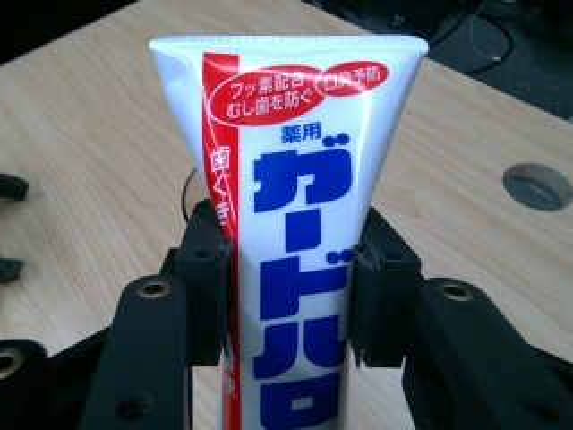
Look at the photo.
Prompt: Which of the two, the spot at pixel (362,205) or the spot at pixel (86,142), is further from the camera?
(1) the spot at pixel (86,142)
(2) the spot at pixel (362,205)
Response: (1) the spot at pixel (86,142)

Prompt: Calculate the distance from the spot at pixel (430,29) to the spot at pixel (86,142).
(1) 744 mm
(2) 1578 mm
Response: (2) 1578 mm

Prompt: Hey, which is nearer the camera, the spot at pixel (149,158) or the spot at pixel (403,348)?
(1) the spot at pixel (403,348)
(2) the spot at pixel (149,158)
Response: (1) the spot at pixel (403,348)

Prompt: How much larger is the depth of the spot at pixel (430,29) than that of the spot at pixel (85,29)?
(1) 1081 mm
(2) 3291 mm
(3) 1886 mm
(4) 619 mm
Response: (1) 1081 mm

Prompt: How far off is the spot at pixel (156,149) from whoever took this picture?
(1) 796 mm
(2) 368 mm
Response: (2) 368 mm

